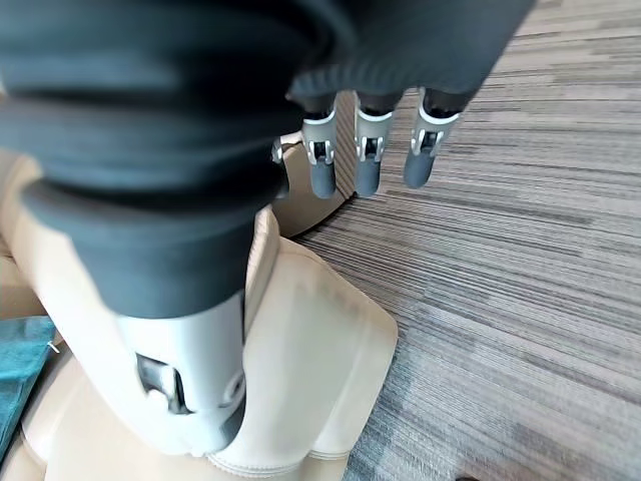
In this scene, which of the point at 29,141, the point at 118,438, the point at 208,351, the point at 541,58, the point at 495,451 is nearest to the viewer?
the point at 29,141

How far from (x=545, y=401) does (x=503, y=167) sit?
0.484 metres

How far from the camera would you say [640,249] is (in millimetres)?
549

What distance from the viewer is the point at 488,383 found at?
22.90 inches

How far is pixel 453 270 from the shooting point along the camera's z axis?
684 mm

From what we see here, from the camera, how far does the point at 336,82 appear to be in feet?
0.207

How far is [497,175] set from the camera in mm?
719

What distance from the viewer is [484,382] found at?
0.585 m

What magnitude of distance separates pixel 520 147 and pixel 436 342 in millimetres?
480

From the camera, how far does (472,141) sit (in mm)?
779

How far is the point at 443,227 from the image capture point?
72.9cm

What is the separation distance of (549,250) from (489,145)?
288 millimetres

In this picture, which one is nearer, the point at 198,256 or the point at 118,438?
the point at 198,256

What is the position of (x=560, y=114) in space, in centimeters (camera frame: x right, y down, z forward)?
(57.1, -31.2, 70.7)

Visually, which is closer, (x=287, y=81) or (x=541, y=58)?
(x=287, y=81)

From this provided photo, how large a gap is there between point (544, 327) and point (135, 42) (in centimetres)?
72.0

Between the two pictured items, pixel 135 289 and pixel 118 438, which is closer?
pixel 135 289

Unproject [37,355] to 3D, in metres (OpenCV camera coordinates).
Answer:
(-0.431, 0.163, 0.510)

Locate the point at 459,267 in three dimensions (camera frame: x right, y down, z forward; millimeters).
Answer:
(330, 27, 680)

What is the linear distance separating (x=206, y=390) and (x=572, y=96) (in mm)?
968

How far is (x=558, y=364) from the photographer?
1.790 ft

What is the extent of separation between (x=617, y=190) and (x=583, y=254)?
0.472 feet

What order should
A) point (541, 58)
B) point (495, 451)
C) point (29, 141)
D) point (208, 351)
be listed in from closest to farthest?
point (29, 141) < point (208, 351) < point (495, 451) < point (541, 58)
